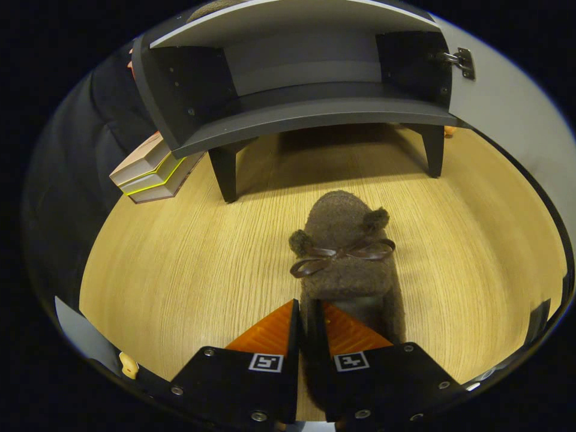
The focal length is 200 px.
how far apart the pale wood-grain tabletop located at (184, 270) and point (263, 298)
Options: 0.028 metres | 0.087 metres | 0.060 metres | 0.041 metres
0.060 metres
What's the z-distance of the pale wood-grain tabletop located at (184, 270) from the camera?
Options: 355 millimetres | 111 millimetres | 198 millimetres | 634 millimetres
111 millimetres
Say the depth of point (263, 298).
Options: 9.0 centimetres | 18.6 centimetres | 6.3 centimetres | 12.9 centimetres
9.0 centimetres
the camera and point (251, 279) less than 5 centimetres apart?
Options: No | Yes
No
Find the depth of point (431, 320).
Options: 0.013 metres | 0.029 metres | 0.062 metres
0.062 metres
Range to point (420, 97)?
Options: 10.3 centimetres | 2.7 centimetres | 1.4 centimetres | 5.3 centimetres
10.3 centimetres
